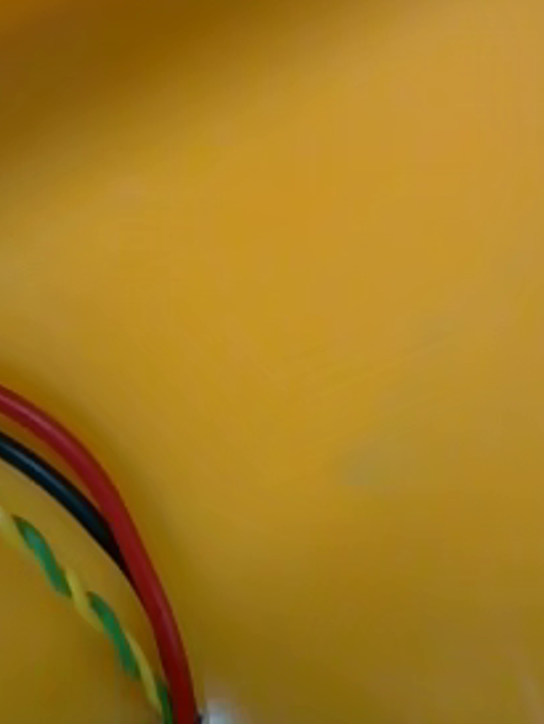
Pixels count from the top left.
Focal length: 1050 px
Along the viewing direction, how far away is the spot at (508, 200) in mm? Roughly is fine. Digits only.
82
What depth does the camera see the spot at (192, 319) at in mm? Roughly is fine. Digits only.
84
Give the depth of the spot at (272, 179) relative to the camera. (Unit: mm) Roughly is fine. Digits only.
81
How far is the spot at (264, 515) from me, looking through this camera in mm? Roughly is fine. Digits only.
91
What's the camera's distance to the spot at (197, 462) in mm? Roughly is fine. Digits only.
89
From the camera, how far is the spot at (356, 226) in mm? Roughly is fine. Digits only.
83
